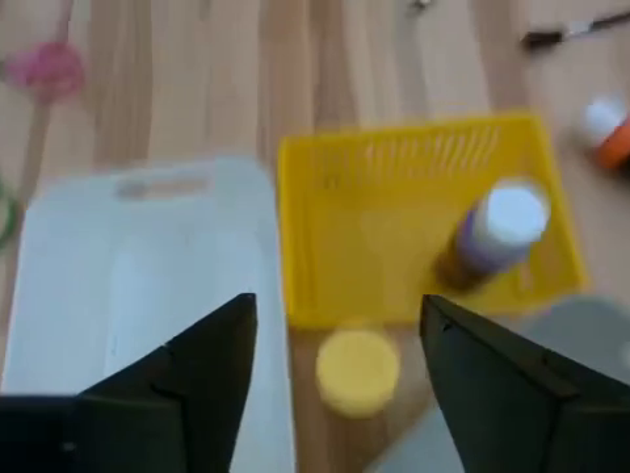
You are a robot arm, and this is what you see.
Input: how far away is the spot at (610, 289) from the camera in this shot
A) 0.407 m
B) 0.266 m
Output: B) 0.266 m
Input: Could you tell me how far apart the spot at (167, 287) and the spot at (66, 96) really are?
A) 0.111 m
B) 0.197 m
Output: B) 0.197 m
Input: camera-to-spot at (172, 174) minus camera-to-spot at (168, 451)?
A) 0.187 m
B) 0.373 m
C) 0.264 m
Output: A) 0.187 m
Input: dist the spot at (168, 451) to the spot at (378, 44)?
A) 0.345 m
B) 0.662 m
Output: A) 0.345 m
